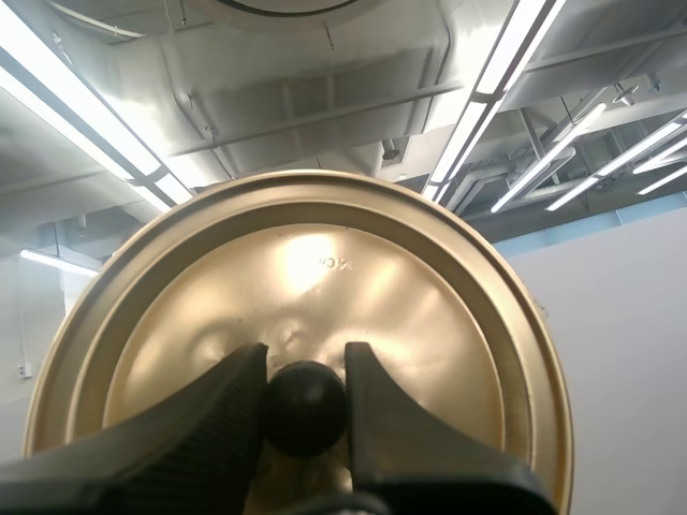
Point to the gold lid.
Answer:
(311, 259)

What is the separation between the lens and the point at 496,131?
15.100 ft

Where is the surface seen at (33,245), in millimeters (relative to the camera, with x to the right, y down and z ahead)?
(-2565, -92, 3339)

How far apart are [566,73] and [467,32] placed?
3.247 feet

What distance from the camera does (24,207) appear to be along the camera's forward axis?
2.47 m

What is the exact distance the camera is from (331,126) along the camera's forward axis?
8.295ft

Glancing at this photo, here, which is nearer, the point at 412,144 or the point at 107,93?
the point at 107,93

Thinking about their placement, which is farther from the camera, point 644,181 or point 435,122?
point 644,181

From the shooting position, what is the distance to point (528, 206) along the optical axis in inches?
215.04

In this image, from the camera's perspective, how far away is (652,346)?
631 mm

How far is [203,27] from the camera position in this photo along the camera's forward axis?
194.6cm

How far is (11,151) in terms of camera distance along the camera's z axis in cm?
200.5

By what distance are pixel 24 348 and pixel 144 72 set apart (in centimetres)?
326.6

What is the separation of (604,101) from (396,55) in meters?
2.17

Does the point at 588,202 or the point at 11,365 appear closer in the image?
the point at 11,365

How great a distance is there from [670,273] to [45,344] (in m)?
4.69

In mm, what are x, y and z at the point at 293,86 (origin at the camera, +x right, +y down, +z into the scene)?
(-290, -860, 2100)

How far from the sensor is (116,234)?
3.62 meters
